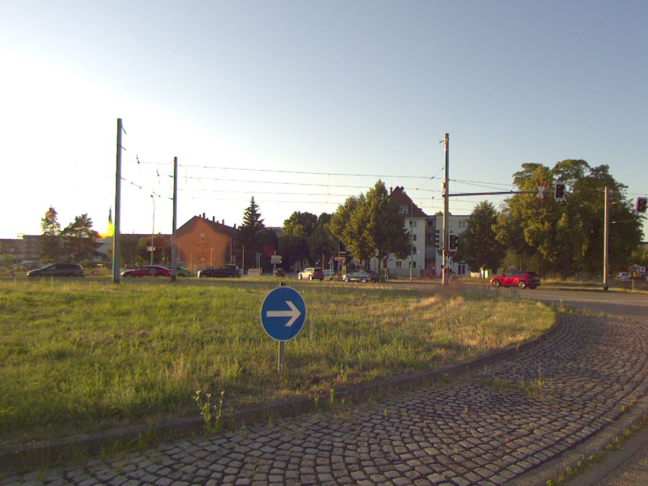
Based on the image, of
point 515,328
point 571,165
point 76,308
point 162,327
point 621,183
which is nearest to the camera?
point 162,327

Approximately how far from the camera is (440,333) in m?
7.41

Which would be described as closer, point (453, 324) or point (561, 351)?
point (561, 351)

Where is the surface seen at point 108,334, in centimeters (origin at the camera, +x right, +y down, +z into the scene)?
(-321, 132, 695)

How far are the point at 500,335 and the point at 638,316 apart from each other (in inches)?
338

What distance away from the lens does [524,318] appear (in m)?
10.4

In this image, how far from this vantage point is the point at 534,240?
48.5 metres

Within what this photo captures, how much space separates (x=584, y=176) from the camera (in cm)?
5115

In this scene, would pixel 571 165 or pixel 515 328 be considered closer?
pixel 515 328

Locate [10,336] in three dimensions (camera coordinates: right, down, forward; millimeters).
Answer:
(-4358, 1258, 6513)

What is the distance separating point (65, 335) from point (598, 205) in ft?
173

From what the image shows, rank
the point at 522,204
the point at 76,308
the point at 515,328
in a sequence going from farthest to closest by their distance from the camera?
1. the point at 522,204
2. the point at 76,308
3. the point at 515,328

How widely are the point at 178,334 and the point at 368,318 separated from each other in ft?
13.7

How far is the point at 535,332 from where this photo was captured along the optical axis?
840 cm

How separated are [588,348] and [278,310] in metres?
5.43

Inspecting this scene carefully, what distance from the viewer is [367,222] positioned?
5603 cm

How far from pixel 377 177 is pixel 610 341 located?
5220 centimetres

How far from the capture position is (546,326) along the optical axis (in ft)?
30.4

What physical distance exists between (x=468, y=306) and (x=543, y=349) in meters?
5.89

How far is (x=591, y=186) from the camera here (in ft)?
155

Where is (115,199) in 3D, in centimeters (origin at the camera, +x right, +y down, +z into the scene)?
(-1096, -220, 2476)

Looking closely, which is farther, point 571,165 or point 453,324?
point 571,165

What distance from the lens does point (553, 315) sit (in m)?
11.4
